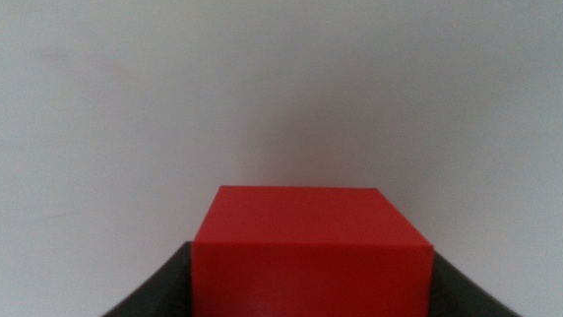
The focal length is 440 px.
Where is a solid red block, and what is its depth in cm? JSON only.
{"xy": [312, 257], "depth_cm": 9.3}
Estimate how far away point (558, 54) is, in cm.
14.1
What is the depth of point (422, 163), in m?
0.148
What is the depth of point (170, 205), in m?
0.154
